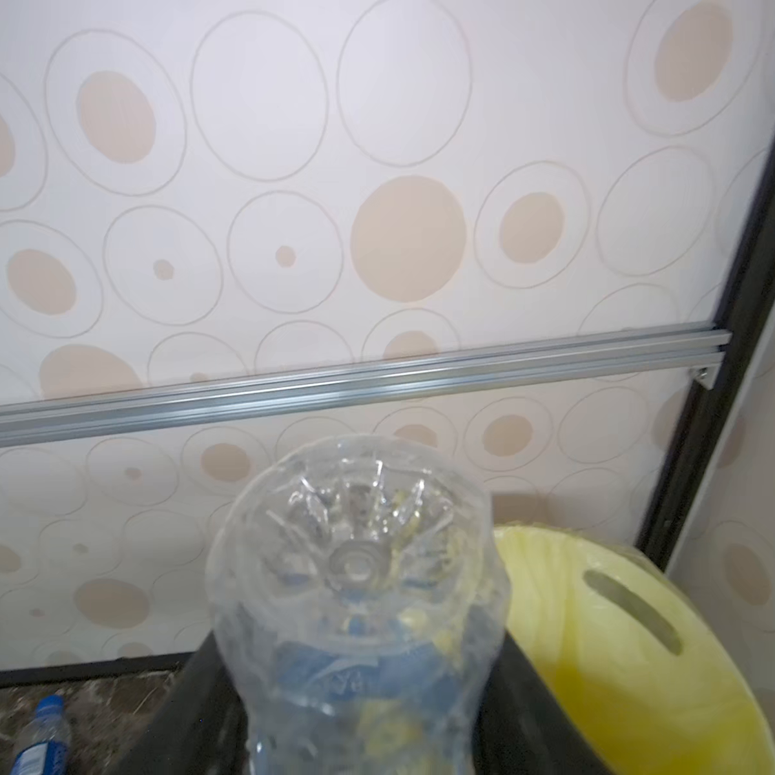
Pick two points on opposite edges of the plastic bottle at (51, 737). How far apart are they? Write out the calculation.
Physical size ≈ 6.4 cm
Opposite edges: (19, 732), (69, 740)
Size in the image = √((69 - 19)² + (740 - 732)²) = 51 px
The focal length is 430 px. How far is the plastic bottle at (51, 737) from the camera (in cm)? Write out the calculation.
Distance from the camera = focal length × physical size / size in the image = 430 × 6.4 / 51 = 54.0 cm
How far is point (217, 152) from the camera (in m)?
0.350
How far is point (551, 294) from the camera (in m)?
0.423
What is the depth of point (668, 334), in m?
0.434
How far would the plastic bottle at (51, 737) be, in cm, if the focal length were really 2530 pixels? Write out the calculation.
Distance from the camera = focal length × physical size / size in the image = 2530 × 6.4 / 51 = 317.5 cm
